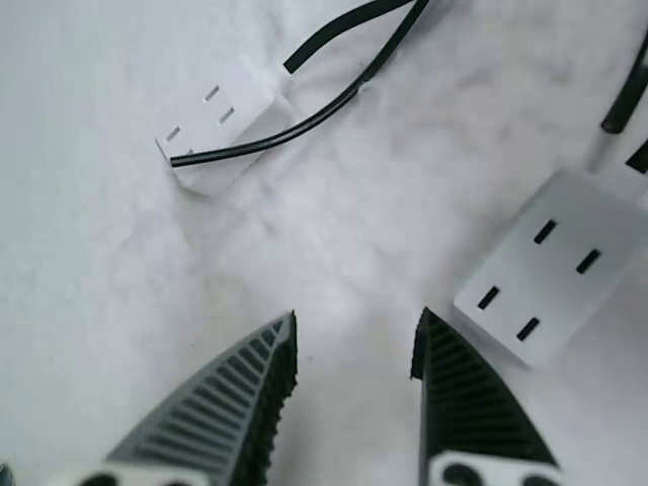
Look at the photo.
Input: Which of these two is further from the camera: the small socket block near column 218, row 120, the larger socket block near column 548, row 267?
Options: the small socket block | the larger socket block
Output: the small socket block
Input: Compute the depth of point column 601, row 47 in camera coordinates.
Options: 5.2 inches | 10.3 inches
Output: 5.2 inches
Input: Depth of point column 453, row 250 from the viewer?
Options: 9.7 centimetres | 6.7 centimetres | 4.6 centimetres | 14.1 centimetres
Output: 14.1 centimetres
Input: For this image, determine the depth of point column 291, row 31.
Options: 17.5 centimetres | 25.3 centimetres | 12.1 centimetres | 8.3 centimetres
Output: 17.5 centimetres
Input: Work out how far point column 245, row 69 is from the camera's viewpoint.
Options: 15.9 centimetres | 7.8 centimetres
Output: 15.9 centimetres
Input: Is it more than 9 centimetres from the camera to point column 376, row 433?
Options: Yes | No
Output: Yes
